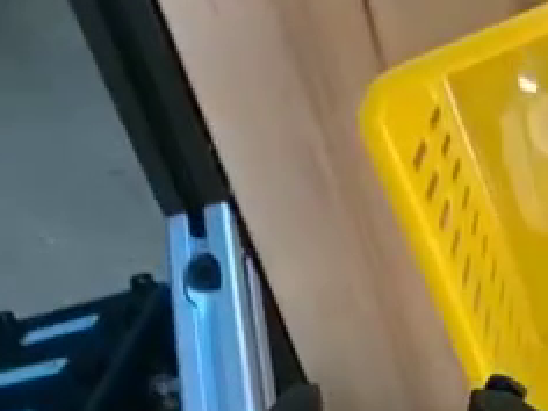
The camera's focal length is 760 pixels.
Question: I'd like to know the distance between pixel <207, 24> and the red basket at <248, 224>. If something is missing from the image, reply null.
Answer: null

Question: which is nearer, pixel <361, 156> or pixel <94, 147>
Answer: Pixel <361, 156>.

